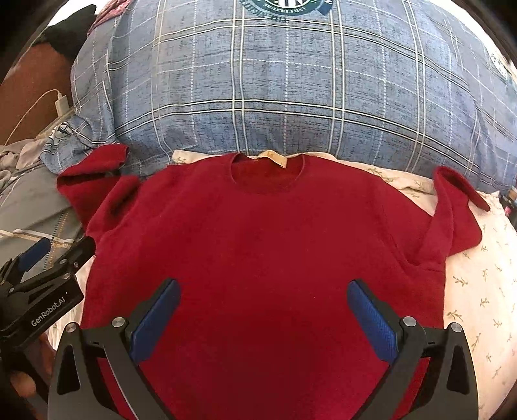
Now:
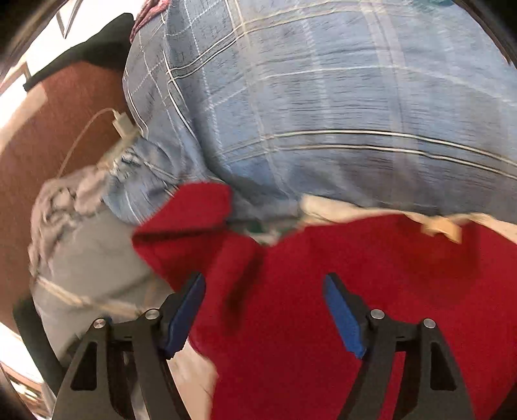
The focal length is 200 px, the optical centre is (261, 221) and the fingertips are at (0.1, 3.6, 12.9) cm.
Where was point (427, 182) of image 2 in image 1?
[255, 129]
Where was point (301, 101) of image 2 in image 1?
[178, 86]
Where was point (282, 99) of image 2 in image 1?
[167, 85]
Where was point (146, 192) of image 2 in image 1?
[72, 152]
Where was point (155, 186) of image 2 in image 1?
[78, 148]
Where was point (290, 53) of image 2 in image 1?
[180, 56]
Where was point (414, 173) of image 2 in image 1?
[245, 124]
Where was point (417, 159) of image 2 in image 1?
[245, 114]
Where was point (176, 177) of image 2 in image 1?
[93, 142]
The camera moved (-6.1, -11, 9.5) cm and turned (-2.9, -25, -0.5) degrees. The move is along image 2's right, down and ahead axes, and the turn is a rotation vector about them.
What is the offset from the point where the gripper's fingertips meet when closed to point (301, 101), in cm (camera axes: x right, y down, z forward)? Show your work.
Match in image 1: (178, 86)
Lens distortion: too large to triangulate
Estimated depth: about 18.1 cm
Right of the camera: about 4.2 cm
Down from the camera: about -12.7 cm
Offset = (right, down, depth) - fingertips = (4.2, -12.7, 18.1) - (0.1, 3.6, 12.9) = (4.1, -16.3, 5.2) cm
Between the fingers? no
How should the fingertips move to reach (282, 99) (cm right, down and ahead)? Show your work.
Match in image 1: (167, 85)
Lens distortion: too large to triangulate
Estimated depth: about 18.8 cm
Right of the camera: about 2.3 cm
Down from the camera: about -13.4 cm
Offset = (right, down, depth) - fingertips = (2.3, -13.4, 18.8) - (0.1, 3.6, 12.9) = (2.2, -17.0, 5.9) cm
Between the fingers? no
